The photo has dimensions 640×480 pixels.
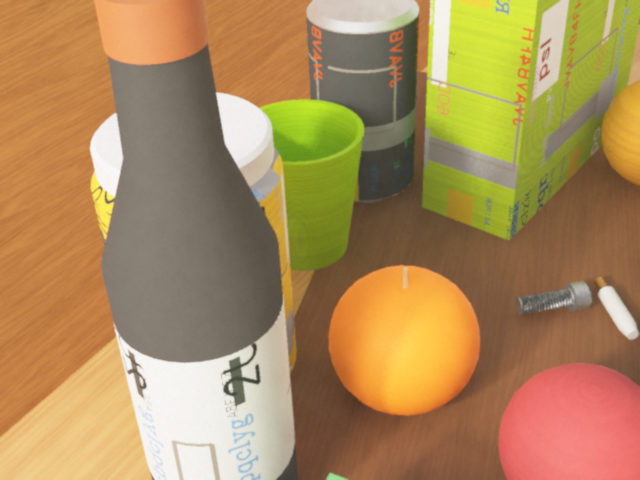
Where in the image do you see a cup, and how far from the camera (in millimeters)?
(318, 180), 457 millimeters

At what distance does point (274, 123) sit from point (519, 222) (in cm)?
15.8

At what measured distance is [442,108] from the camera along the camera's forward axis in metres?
0.499

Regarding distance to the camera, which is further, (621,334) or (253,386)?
(621,334)

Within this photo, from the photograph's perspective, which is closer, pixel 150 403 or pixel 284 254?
pixel 150 403

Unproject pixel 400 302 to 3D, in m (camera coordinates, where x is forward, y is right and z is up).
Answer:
(0.381, 0.035, -0.027)

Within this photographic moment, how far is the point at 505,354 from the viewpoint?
0.443 meters

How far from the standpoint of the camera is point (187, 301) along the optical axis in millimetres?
269

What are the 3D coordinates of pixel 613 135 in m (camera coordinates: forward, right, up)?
(0.535, 0.181, 0.065)

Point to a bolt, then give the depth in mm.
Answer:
(556, 299), 459 mm

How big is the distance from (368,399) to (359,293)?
1.88 inches

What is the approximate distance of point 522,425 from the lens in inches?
13.30

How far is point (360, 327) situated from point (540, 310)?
0.412 feet

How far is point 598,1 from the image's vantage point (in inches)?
19.56

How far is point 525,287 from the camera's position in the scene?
1.588 feet

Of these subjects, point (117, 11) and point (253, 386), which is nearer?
point (117, 11)

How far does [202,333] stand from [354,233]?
0.263 m

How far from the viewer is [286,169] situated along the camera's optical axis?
0.450 meters

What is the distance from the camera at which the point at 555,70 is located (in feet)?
1.578
